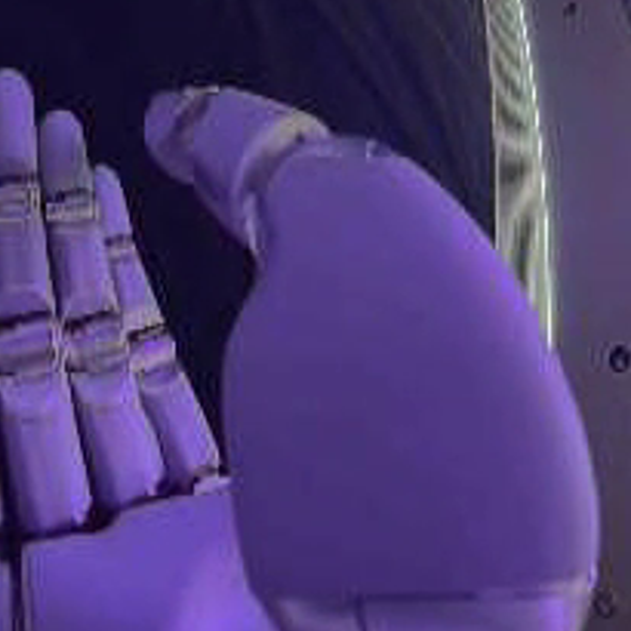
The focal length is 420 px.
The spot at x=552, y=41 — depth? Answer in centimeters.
Approximately 183.9 centimeters.

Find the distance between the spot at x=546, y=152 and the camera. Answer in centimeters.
Approximately 181.9 centimeters.

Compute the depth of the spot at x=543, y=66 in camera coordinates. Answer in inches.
Approximately 73.7 inches.

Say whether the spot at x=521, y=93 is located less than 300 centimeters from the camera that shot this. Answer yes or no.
Yes.

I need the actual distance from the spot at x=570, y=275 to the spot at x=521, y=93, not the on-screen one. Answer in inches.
Approximately 30.7 inches.

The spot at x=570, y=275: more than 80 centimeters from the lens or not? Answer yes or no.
Yes.

